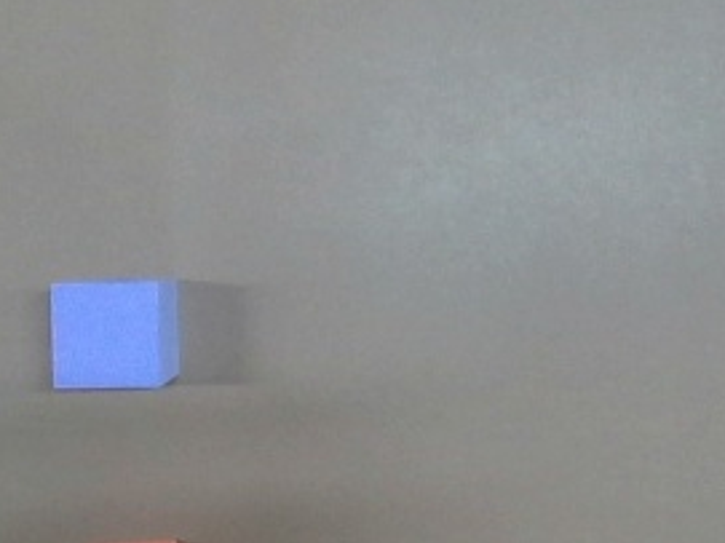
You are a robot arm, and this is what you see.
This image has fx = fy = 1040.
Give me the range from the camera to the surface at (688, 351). I'd say 0.643 meters.
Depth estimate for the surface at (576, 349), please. I'd estimate 0.645 meters.
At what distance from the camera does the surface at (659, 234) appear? Looks like 0.642 meters.
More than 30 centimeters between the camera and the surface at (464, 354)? Yes.
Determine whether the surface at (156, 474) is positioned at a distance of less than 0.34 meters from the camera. No.
